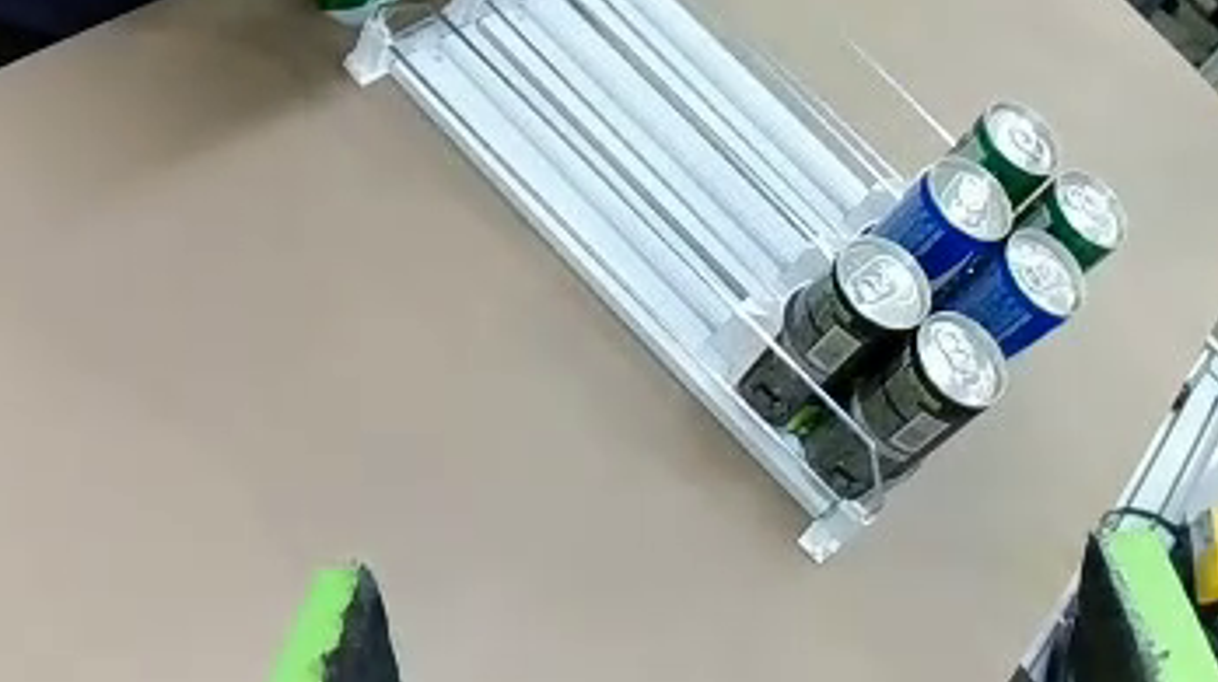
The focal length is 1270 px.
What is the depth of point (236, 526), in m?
0.529
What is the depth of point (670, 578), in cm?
60.2
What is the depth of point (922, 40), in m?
0.942
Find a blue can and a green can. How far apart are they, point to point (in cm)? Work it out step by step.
Blue can: at (957, 215), depth ≈ 61.6 cm
Green can: at (1079, 208), depth ≈ 66.4 cm
Difference across the image ≈ 8.3 cm
Depth difference = 66.4 − 61.6 = 4.8 cm
Total distance = √(difference across the image² + depth difference²) = √(8.3² + 4.8²) = 9.6 cm
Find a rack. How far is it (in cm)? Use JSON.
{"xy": [698, 187], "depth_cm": 74.9}
